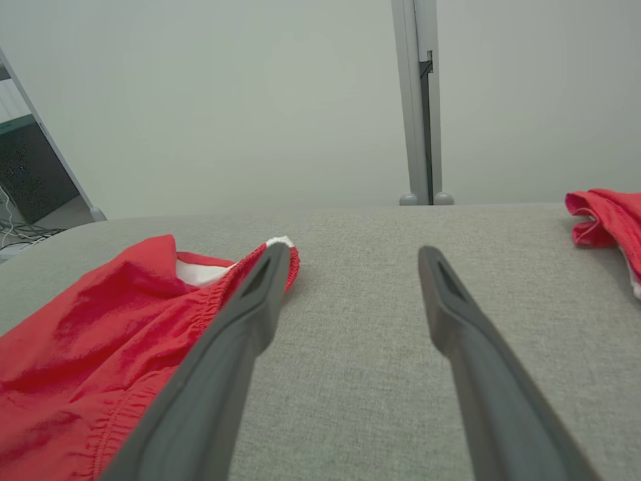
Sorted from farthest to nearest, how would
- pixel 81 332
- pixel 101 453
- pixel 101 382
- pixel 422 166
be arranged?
1. pixel 422 166
2. pixel 81 332
3. pixel 101 382
4. pixel 101 453

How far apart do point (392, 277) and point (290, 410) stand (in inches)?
4.95

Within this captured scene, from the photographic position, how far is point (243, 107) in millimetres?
700

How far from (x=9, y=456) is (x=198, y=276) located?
0.473ft

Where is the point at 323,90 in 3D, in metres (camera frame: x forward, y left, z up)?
(0.617, -0.007, 0.283)

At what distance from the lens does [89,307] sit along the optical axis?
0.824 feet

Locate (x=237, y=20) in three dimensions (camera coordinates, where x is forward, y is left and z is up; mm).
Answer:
(605, 150, 400)

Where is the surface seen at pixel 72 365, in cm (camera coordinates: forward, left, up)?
(23.3, 16.4, -8.3)

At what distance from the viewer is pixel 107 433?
173 millimetres

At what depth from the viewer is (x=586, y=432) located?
140mm

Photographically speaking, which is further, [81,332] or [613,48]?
[613,48]

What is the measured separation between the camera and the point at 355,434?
17.0cm

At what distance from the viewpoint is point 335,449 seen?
16.7 centimetres

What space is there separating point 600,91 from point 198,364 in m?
0.651

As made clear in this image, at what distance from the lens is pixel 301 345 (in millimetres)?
228

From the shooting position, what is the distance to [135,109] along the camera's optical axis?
809mm

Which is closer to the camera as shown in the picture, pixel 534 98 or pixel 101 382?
pixel 101 382

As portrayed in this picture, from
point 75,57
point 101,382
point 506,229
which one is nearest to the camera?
point 101,382

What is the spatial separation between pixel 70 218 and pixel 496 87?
2.114 meters

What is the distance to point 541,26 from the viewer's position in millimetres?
440

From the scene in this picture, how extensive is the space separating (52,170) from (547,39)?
246.0 centimetres

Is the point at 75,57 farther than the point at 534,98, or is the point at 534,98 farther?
the point at 75,57

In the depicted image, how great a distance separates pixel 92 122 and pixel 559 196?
1.089 meters
